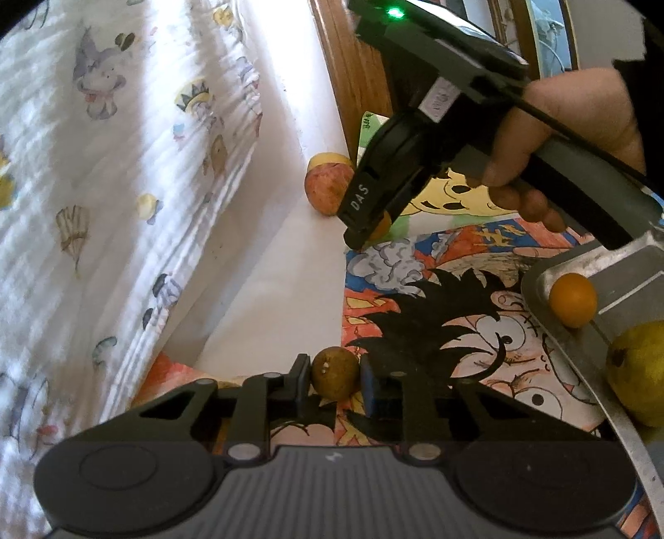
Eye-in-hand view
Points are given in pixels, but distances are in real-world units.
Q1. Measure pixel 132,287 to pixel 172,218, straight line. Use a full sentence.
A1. The straight-line distance between pixel 132,287 and pixel 172,218 is 1.9 in.

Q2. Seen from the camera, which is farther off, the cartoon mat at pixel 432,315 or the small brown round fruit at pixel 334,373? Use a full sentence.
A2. Of the cartoon mat at pixel 432,315 and the small brown round fruit at pixel 334,373, the one farther from the camera is the cartoon mat.

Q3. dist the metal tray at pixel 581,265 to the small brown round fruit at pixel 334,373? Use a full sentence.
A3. The Euclidean distance from the metal tray at pixel 581,265 to the small brown round fruit at pixel 334,373 measures 7.8 in.

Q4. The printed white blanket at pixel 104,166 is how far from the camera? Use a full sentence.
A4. Seen from the camera, the printed white blanket at pixel 104,166 lies at a depth of 4.7 in.

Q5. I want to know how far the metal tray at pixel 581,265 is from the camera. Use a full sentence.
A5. Seen from the camera, the metal tray at pixel 581,265 lies at a depth of 6.9 in.

